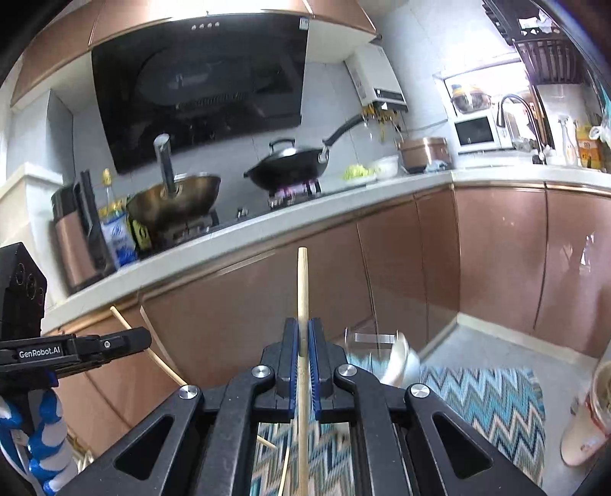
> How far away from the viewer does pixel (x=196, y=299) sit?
The range from the camera to pixel (x=196, y=299) is 461 millimeters.
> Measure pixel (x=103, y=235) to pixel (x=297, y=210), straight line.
The estimated distance from pixel (x=297, y=210) to pixel (x=103, y=235) is 496 millimeters.
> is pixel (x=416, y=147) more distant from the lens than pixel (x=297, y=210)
Yes.
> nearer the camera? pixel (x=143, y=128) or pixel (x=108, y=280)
From the camera's viewpoint, the closer of pixel (x=143, y=128) and pixel (x=108, y=280) is pixel (x=108, y=280).
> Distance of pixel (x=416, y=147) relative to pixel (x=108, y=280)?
The estimated distance from pixel (x=416, y=147) to pixel (x=108, y=280) is 1518 millimeters.
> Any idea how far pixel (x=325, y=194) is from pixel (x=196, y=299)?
The distance separating pixel (x=325, y=194) and pixel (x=196, y=299) is roughly 498 millimeters.
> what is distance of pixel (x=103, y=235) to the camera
Pixel (x=103, y=235) has a depth from the camera of 424 millimeters.
